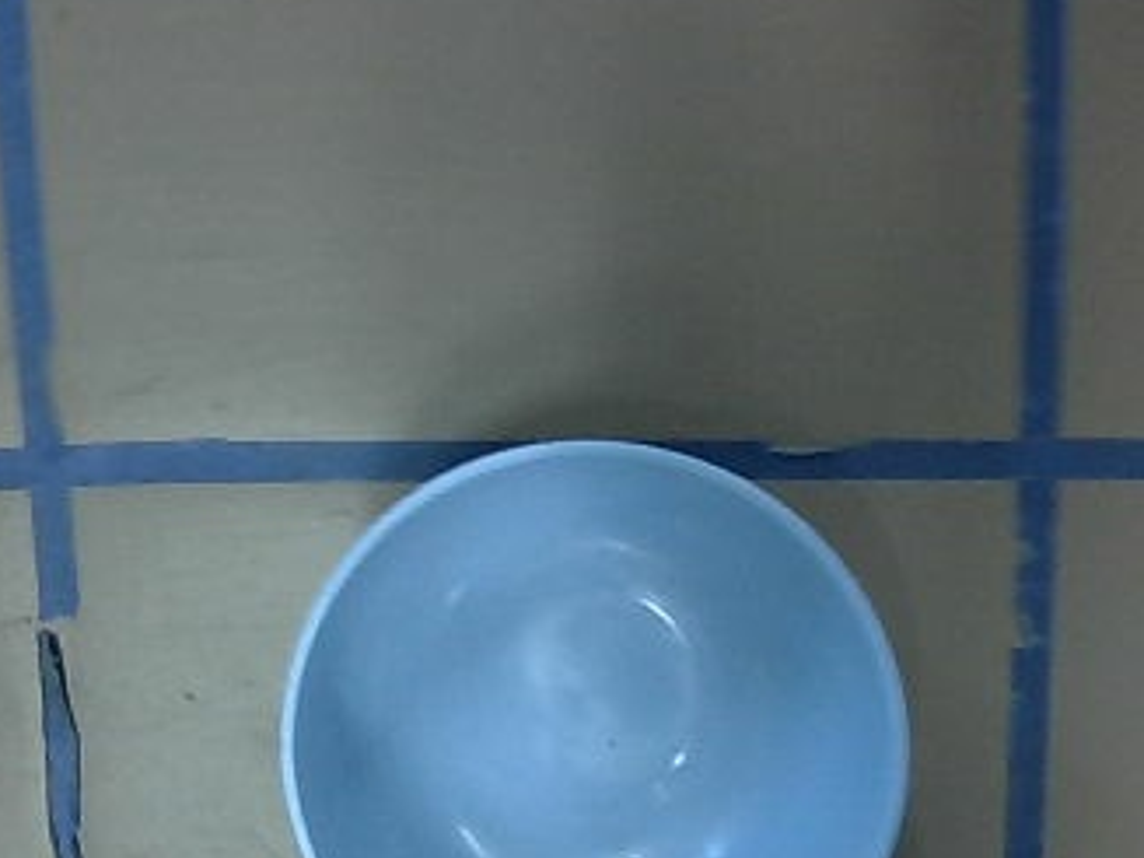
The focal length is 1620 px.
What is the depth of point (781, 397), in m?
0.395
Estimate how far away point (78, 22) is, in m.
0.379
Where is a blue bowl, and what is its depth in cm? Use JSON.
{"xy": [592, 740], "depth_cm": 40.6}
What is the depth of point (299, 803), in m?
0.357
